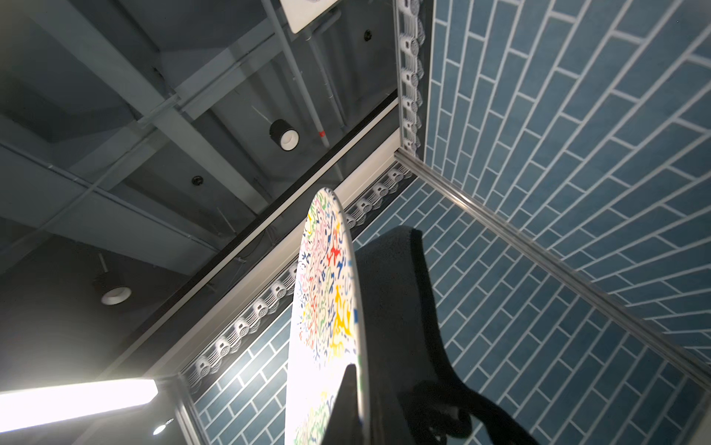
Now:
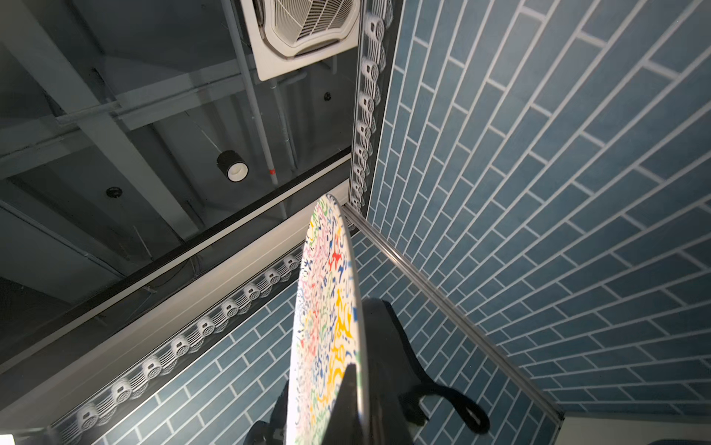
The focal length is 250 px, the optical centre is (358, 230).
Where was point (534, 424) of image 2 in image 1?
[669, 388]
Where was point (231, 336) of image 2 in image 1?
hidden
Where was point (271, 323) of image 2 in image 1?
hidden
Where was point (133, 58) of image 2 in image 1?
[181, 48]
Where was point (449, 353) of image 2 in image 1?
[540, 306]
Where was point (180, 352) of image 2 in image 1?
[261, 314]
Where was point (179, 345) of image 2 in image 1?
[259, 307]
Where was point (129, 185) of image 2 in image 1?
[206, 172]
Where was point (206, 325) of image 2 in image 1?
[278, 288]
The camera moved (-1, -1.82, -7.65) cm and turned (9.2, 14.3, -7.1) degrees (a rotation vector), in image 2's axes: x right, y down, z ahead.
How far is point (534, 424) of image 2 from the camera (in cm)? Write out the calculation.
In image 1: (669, 388)
Lens distortion: small, but non-square pixels can throw off triangulation
Estimated depth ≈ 72.8 cm
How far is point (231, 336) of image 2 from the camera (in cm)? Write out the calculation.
In image 1: hidden, so can't triangulate
Estimated depth ≈ 75.1 cm
